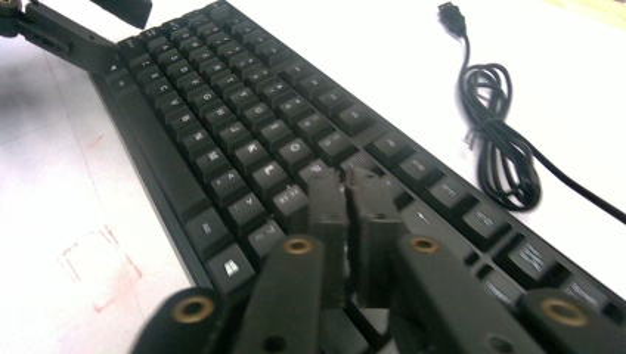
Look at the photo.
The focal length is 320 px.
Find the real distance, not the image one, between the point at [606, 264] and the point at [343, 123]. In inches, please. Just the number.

5.5

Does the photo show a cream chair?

no

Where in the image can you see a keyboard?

[223, 124]

